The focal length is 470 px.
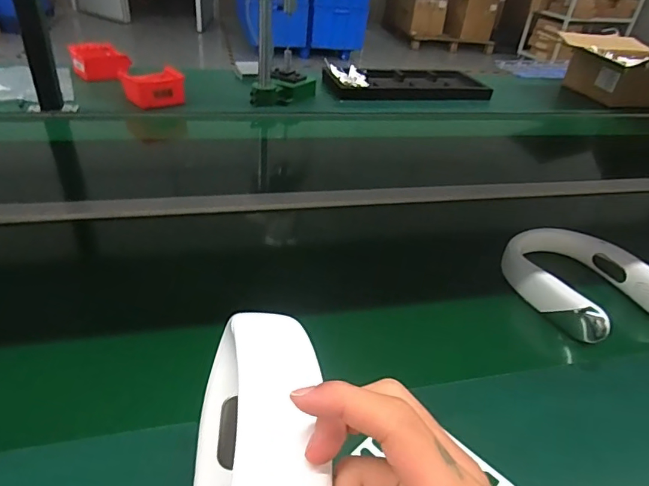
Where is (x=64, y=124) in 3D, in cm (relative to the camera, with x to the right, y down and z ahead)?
(-59.0, -27.0, 105.6)

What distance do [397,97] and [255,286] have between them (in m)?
0.761

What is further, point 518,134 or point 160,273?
point 518,134

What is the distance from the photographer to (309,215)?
1463mm

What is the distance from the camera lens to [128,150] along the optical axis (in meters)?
1.156

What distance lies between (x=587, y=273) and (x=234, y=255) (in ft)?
3.548

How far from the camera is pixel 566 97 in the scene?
5.473 ft

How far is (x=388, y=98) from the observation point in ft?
4.385

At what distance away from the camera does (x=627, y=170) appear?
1605 millimetres

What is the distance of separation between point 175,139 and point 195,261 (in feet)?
1.427

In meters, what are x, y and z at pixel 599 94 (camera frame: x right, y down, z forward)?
(0.910, -0.492, 1.539)

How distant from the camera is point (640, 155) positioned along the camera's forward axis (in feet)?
5.265

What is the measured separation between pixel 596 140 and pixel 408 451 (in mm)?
1693

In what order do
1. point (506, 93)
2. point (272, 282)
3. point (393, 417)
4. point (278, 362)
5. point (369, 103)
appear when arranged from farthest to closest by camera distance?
1. point (506, 93)
2. point (272, 282)
3. point (369, 103)
4. point (278, 362)
5. point (393, 417)

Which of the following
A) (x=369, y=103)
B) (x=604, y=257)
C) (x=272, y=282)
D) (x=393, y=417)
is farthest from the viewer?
(x=272, y=282)

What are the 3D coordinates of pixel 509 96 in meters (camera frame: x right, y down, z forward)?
(0.695, -0.551, 1.752)

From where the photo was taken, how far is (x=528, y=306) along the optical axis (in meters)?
0.648

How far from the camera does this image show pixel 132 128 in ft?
3.705

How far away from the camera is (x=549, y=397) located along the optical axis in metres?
0.521

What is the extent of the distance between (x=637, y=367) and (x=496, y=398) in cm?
16.5

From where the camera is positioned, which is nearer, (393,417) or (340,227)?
(393,417)

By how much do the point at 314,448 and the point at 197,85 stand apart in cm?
139.0
